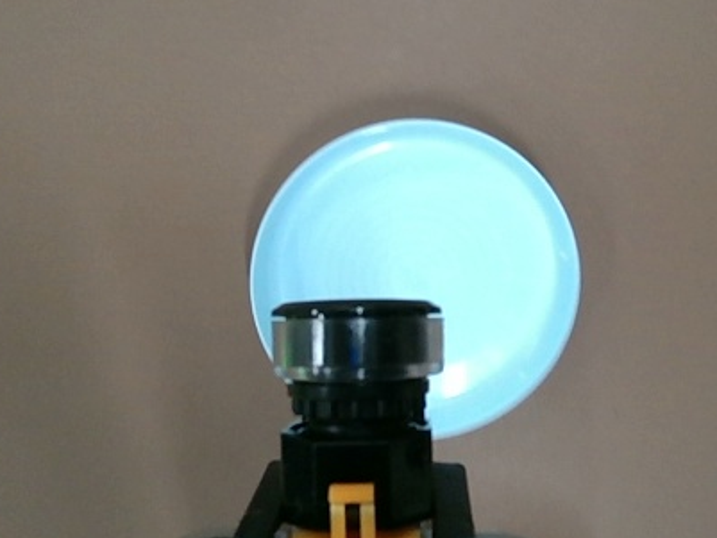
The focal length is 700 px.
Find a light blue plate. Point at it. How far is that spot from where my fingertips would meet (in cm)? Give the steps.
Where the fingertips would meet: at (364, 527), depth: about 16.4 cm
Light blue plate: at (408, 208), depth: about 39.2 cm
Forward = object depth - fingertip depth = 39.2 - 16.4 = 22.8 cm
Right of the fingertips: about 1.1 cm
Down from the fingertips: about -9.4 cm
Total distance = sqrt(forward^2 + right^2 + down^2) = sqrt(22.8^2 + 1.1^2 + (-9.4)^2) = 24.7 cm
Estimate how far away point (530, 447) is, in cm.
43.9
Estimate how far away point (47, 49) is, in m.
0.361
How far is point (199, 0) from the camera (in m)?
0.361
